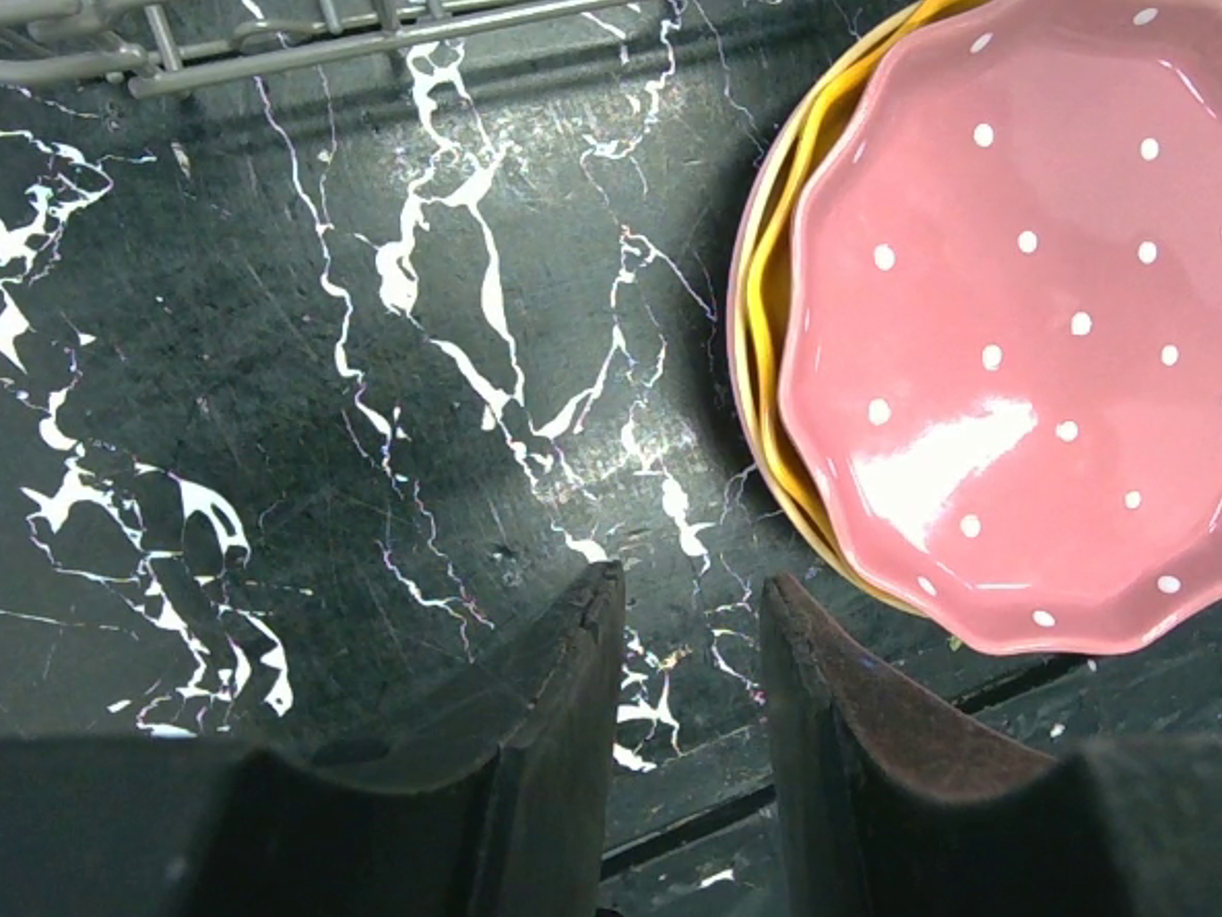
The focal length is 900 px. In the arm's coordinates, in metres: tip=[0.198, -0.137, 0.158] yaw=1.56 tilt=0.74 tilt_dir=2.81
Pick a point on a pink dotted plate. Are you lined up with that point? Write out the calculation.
Pink dotted plate: at (1086, 263)
Spot straight below the gripper: (565, 454)
Gap right in the picture: about 0.150 m
Gap up in the picture: about 0.061 m
Picture right, in the arm's axes = (cos(yaw), sin(yaw)) = (cos(1.56), sin(1.56)) = (0.011, 1.000)
Picture up, in the arm's axes = (-sin(yaw), cos(yaw)) = (-1.000, 0.011)
Move = gap right * picture right + gap up * picture up = 0.150 * (0.011, 1.000) + 0.061 * (-1.000, 0.011) = (-0.059, 0.151) m
Target = tip + move = (0.198, -0.137) + (-0.059, 0.151) = (0.139, 0.014) m
Distance to move = sqrt((-0.059)^2 + 0.151^2) = 0.162 m
Lined up (within 0.02 m)? 0.162 >= 0.02, so no
